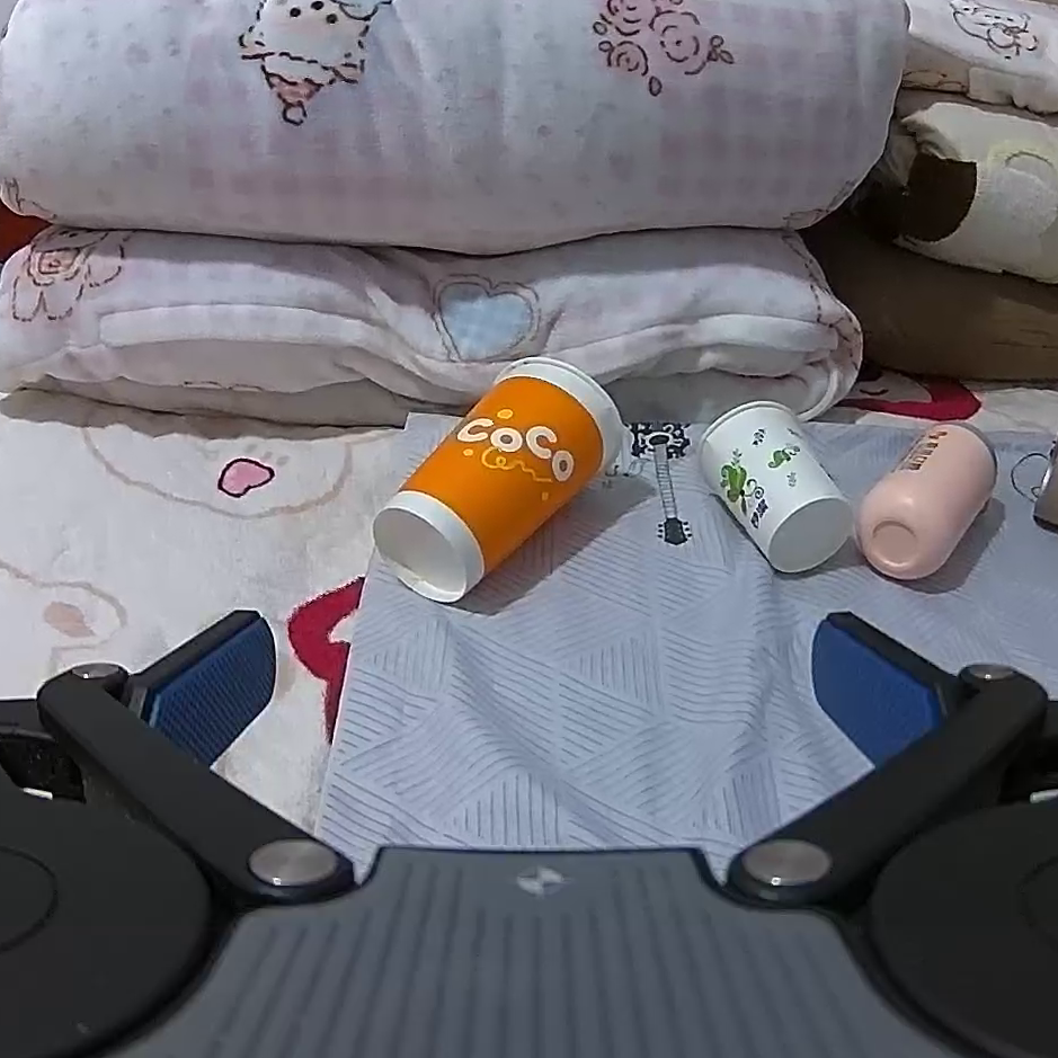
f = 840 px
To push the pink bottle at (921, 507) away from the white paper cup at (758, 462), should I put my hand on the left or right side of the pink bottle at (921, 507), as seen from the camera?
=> left
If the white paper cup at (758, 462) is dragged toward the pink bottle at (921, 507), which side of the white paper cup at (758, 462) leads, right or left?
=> right
